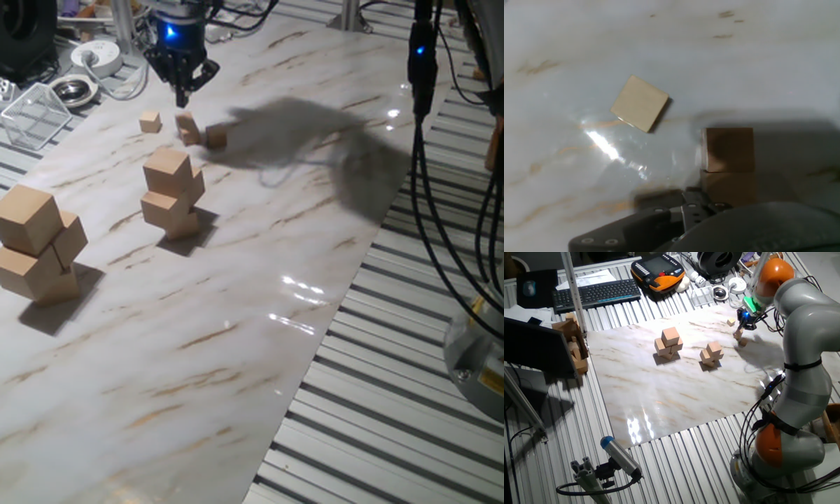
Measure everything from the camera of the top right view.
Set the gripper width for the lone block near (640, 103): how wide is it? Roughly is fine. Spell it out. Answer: twenty-nine millimetres
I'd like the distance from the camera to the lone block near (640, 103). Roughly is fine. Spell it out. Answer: two hundred ten millimetres
